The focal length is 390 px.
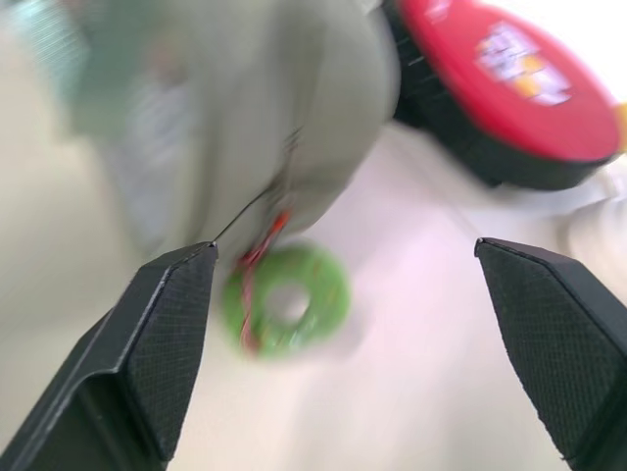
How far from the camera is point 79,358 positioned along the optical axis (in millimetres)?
58

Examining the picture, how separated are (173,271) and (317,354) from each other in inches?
5.79

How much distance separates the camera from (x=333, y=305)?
216mm

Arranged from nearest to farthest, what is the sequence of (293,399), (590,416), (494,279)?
(590,416), (494,279), (293,399)

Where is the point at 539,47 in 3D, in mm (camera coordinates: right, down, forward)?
(211, -171, 350)

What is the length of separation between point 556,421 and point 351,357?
5.75 inches

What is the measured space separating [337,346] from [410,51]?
0.766ft

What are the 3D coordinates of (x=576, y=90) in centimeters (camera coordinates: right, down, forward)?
(23.2, -12.5, 33.2)

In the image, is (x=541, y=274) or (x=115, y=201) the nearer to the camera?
(x=541, y=274)

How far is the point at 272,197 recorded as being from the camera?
0.154 metres

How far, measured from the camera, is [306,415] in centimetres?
18.9

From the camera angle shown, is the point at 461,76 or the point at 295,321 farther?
the point at 461,76

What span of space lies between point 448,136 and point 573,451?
281 mm

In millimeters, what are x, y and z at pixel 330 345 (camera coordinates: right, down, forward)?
(12, 60, 210)

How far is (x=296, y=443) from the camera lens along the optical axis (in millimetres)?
181

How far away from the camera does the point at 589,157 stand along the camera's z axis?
28.9 centimetres

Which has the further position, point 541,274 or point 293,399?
point 293,399

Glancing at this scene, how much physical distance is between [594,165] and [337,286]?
230mm

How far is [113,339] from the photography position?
0.060 m

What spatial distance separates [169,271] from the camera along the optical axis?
73mm

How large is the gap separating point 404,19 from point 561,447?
31.8 cm

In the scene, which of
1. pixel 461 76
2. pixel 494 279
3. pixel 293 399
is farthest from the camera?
pixel 461 76

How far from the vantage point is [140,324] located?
0.062 m
